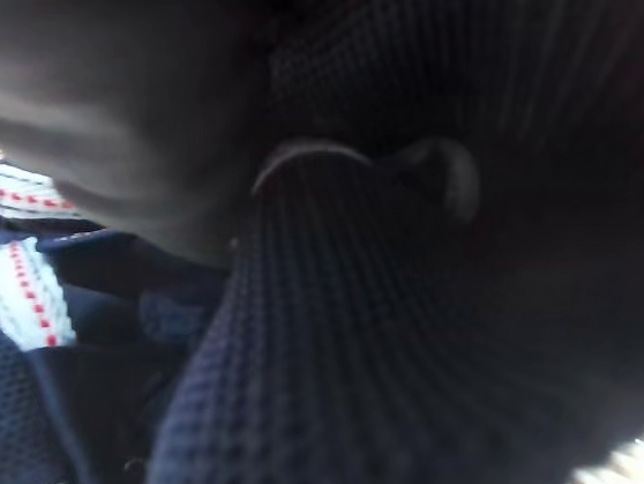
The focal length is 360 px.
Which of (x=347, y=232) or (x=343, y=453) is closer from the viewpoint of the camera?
(x=343, y=453)

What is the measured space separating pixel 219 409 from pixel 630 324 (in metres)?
0.060

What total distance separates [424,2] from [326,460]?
2.76 inches

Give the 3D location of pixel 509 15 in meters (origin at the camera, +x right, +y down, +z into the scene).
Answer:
(0.032, -0.039, 0.066)

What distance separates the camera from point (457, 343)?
0.152ft

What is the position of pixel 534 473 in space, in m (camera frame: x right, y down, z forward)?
(0.021, 0.022, 0.035)

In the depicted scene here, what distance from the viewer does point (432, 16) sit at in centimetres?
6.6

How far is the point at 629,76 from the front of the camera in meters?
0.063

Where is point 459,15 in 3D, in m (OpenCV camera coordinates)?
(0.024, -0.039, 0.066)

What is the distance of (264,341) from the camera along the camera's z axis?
0.043m

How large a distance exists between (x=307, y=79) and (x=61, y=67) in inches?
1.49

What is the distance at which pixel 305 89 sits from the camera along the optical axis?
0.068m

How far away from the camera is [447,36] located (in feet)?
0.224

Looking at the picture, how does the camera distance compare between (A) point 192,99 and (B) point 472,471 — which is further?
(A) point 192,99

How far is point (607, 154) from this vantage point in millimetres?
72

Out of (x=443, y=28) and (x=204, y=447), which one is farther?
(x=443, y=28)

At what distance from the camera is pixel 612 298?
61 millimetres

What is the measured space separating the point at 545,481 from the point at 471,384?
1.1cm

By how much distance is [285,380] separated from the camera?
1.53 inches

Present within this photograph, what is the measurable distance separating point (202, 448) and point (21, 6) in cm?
5.3
